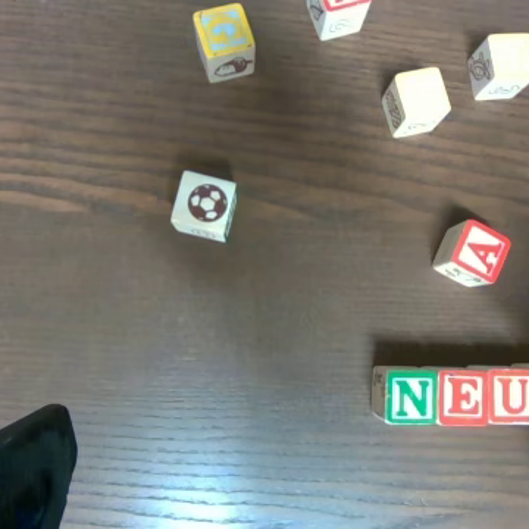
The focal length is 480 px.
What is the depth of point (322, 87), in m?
0.31
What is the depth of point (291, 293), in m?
0.29
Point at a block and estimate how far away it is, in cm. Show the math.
Location: (221, 24)
Endpoints: (198, 49), (252, 36)
Apparent size = √((252 - 198)² + (49 - 36)²) = 56 px
Actual size ≈ 3.3 cm
Depth = focal length × actual size / apparent size = 480 × 3.3 / 56 = 28.3 cm
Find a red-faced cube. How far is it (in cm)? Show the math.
Location: (463, 384)
Endpoints: (462, 371), (462, 425)
Apparent size = 425 - 371 = 54 px
Actual size ≈ 3.0 cm
Depth = focal length × actual size / apparent size = 480 × 3.0 / 54 = 26.7 cm
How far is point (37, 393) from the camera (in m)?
0.27
